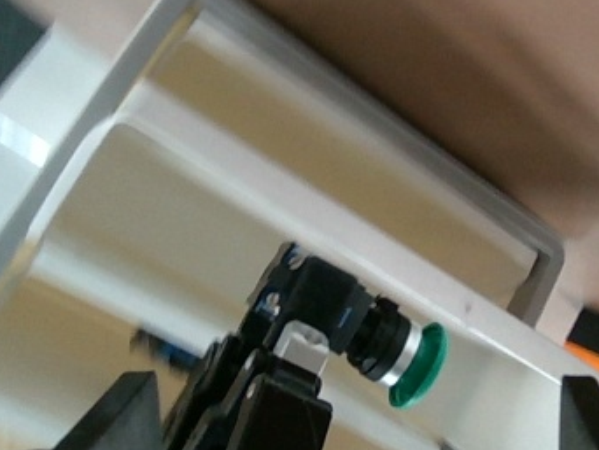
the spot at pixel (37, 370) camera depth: 35 centimeters
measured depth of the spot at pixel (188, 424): 29 centimeters
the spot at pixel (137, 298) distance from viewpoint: 35 centimeters
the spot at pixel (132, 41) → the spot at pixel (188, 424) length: 18 centimeters
